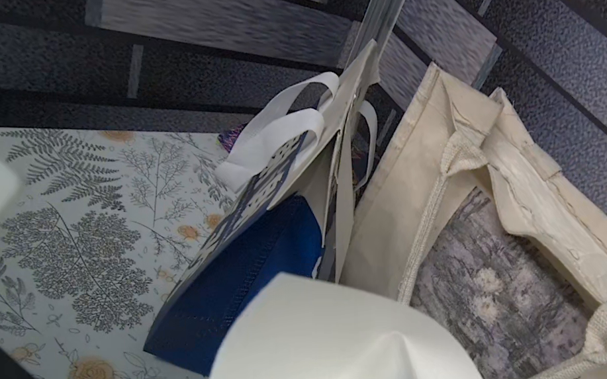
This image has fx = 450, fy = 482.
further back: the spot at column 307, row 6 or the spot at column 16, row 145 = The spot at column 307, row 6
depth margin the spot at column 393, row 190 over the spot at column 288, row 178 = 13 cm
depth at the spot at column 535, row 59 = 57 cm
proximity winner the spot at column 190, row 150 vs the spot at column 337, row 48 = The spot at column 190, row 150
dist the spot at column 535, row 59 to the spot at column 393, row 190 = 31 cm
